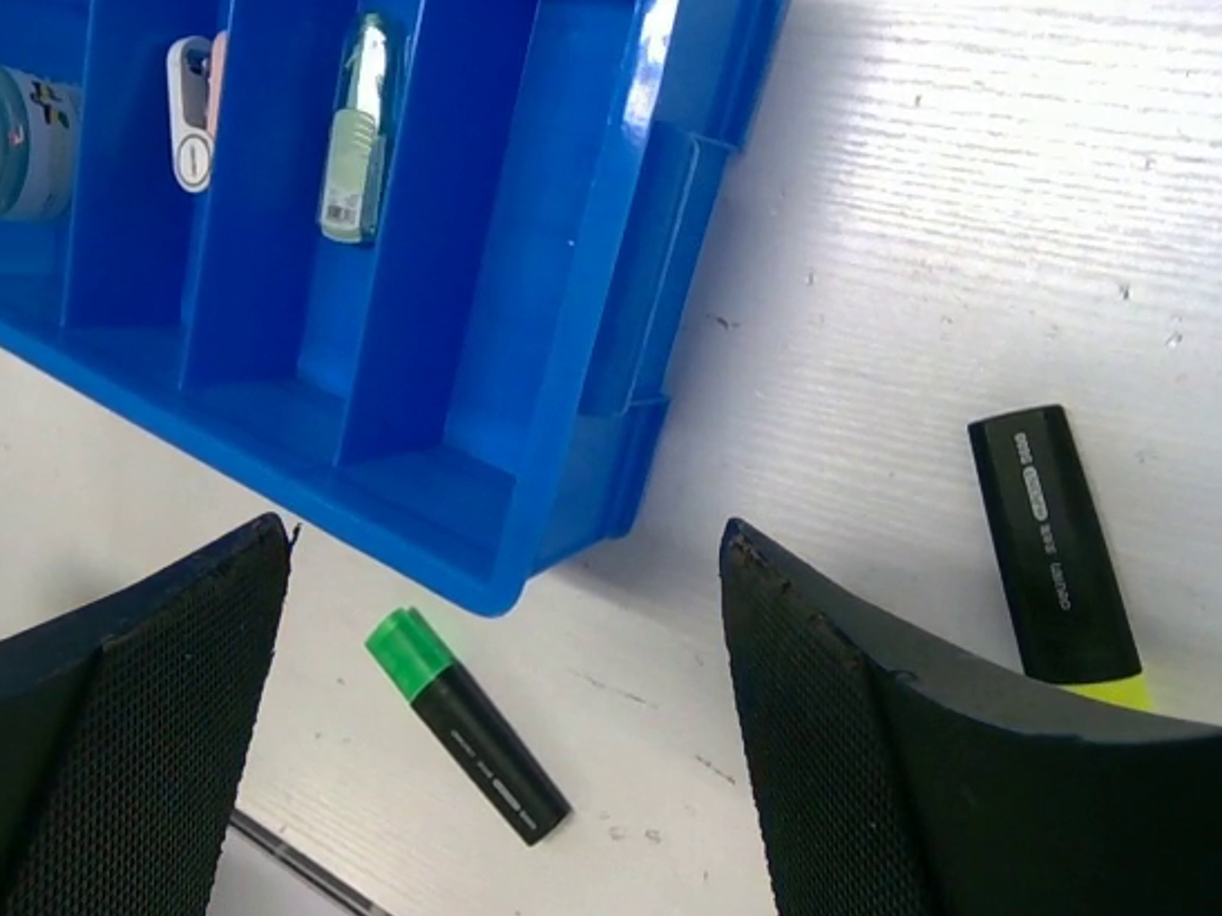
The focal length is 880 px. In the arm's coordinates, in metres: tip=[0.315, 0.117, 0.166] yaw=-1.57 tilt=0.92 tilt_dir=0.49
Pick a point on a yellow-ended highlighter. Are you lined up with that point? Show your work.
Yellow-ended highlighter: pixel (1053, 552)
Where the gripper would land, going straight down: (775, 446)
Offset right in the image ≈ 0.080 m
Offset up in the image ≈ -0.022 m
Image right, in the arm's axes = (cos(yaw), sin(yaw)) = (cos(-1.57), sin(-1.57)) = (0.001, -1.000)
Image up, in the arm's axes = (-sin(yaw), cos(yaw)) = (1.000, 0.001)
Move = offset right * image right + offset up * image up = 0.080 * (0.001, -1.000) + (-0.022) * (1.000, 0.001) = (-0.022, -0.080) m
Goal = tip + move = (0.315, 0.117) + (-0.022, -0.080) = (0.293, 0.037) m
Distance to move = sqrt((-0.022)^2 + (-0.080)^2) = 0.083 m
Lined up (within 0.02 m)? 0.083 >= 0.02, so no
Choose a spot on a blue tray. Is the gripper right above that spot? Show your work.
Blue tray: pixel (441, 392)
Where the gripper would land, going straight down: (775, 446)
Offset right in the image ≈ -0.124 m
Offset up in the image ≈ 0.014 m
Image right, in the arm's axes = (cos(yaw), sin(yaw)) = (cos(-1.57), sin(-1.57)) = (0.001, -1.000)
Image up, in the arm's axes = (-sin(yaw), cos(yaw)) = (1.000, 0.001)
Move = offset right * image right + offset up * image up = -0.124 * (0.001, -1.000) + 0.014 * (1.000, 0.001) = (0.014, 0.124) m
Goal = tip + move = (0.315, 0.117) + (0.014, 0.124) = (0.329, 0.241) m
Distance to move = sqrt(0.014^2 + 0.124^2) = 0.125 m
Lined up (within 0.02 m)? 0.125 >= 0.02, so no
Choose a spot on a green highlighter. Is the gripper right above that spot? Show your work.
Green highlighter: pixel (445, 698)
Where the gripper would land, going straight down: (775, 446)
Offset right in the image ≈ -0.124 m
Offset up in the image ≈ -0.108 m
Image right, in the arm's axes = (cos(yaw), sin(yaw)) = (cos(-1.57), sin(-1.57)) = (0.001, -1.000)
Image up, in the arm's axes = (-sin(yaw), cos(yaw)) = (1.000, 0.001)
Move = offset right * image right + offset up * image up = -0.124 * (0.001, -1.000) + (-0.108) * (1.000, 0.001) = (-0.108, 0.124) m
Goal = tip + move = (0.315, 0.117) + (-0.108, 0.124) = (0.207, 0.241) m
Distance to move = sqrt((-0.108)^2 + 0.124^2) = 0.164 m
Lined up (within 0.02 m)? 0.164 >= 0.02, so no
